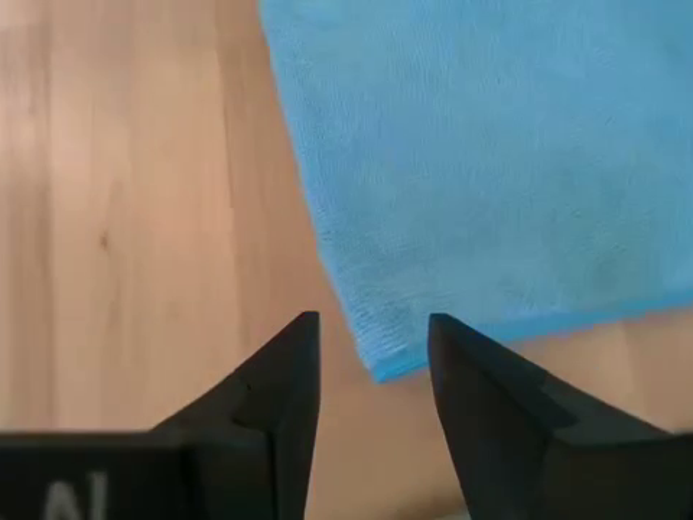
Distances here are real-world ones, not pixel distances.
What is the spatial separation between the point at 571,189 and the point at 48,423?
0.790ft

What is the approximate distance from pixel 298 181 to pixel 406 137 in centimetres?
4.8

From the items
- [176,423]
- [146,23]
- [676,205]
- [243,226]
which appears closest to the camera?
[176,423]

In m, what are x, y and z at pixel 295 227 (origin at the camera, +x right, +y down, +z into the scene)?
(-0.021, -0.013, 0.193)

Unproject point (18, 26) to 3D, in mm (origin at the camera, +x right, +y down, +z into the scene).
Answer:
(-176, -125, 245)

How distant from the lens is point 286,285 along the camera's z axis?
0.626 ft

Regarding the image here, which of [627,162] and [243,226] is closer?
[627,162]

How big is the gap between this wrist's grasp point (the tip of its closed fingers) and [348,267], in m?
0.078

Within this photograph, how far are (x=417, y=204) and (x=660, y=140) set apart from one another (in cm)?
8.8

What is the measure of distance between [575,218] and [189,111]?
16.9 centimetres

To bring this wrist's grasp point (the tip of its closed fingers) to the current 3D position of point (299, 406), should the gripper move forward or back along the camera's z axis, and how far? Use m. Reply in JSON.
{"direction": "back", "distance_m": 0.036}

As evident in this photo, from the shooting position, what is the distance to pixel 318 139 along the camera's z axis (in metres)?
0.196

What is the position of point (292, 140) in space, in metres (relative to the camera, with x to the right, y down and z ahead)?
(-0.023, -0.051, 0.199)

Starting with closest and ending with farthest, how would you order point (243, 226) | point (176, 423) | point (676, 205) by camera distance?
1. point (176, 423)
2. point (676, 205)
3. point (243, 226)

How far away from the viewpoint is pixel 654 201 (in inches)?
6.51

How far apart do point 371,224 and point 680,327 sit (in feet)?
0.369

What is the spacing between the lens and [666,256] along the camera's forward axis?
0.532 ft

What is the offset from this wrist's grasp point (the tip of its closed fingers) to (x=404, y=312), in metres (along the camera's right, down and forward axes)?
(0.014, 0.002, 0.068)

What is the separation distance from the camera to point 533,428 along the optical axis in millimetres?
63

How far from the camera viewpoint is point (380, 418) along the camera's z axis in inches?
6.91

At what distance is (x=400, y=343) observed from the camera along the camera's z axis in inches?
6.93

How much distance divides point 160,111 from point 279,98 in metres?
0.059

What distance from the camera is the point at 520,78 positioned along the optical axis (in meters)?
0.182

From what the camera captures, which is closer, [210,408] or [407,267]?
[210,408]

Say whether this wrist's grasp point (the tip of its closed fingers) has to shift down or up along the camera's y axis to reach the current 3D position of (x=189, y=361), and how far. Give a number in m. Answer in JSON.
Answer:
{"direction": "down", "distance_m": 0.025}

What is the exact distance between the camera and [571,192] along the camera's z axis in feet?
0.564

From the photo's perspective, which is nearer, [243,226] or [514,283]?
[514,283]
